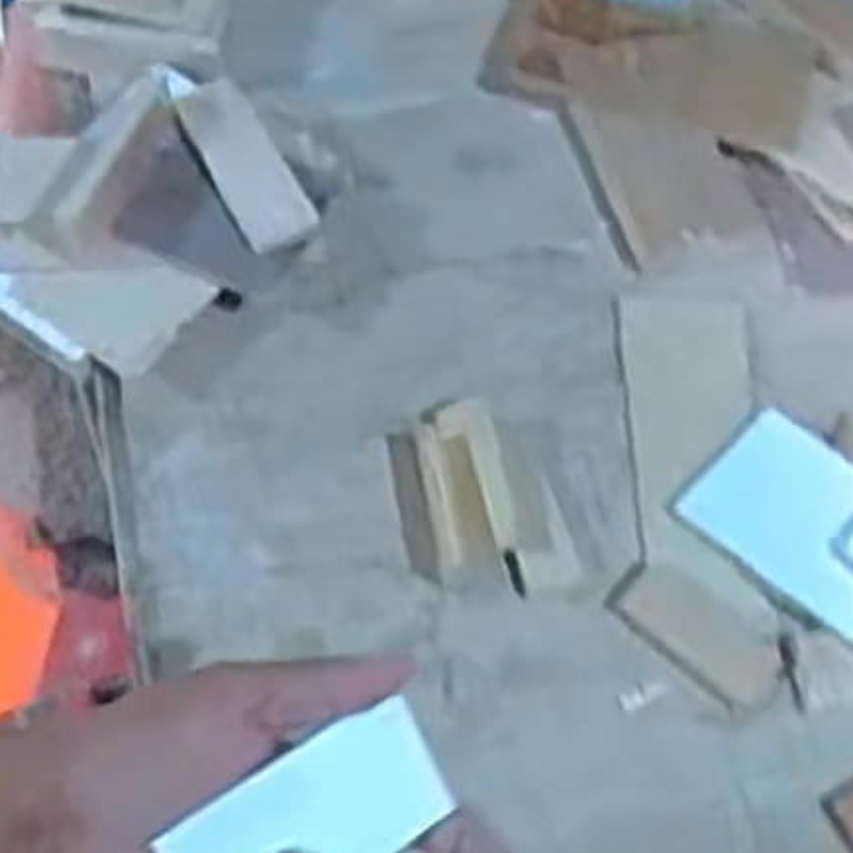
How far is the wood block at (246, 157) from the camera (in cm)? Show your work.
Edges: (193, 83), (294, 247)
Actual size ~ 8.4 cm
Size in pixels = sqrt((294 - 193)**2 + (247 - 83)**2) = 193 px
Focal length ~ 1520 px
Depth = focal length * actual size / size in pixels = 1520 * 8.4 / 193 = 66.2 cm
